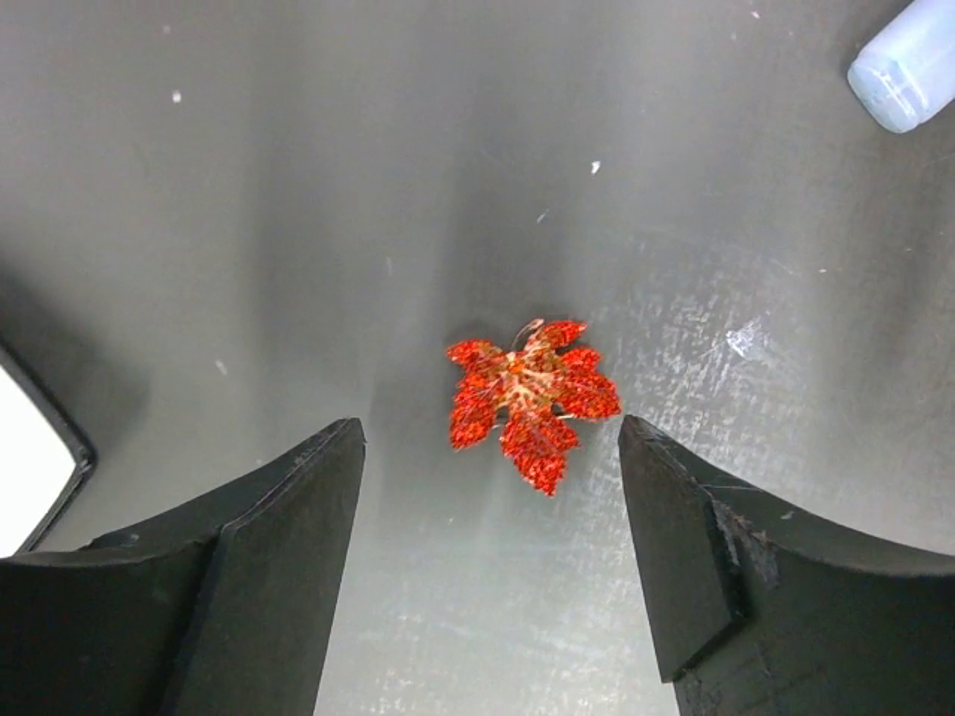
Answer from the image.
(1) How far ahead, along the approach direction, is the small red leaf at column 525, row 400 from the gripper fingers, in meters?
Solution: 0.010
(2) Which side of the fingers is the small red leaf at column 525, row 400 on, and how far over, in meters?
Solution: 0.010 to the right
